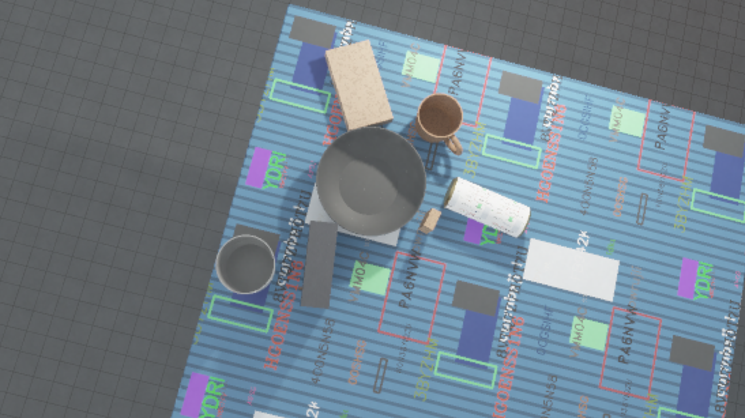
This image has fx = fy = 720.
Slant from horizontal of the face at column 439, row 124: 0 degrees
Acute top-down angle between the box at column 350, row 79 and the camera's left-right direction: 73 degrees
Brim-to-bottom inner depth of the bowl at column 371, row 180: 4.9 centimetres
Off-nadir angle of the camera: 9 degrees
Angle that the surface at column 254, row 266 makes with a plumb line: 90 degrees
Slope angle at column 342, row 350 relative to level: 0 degrees
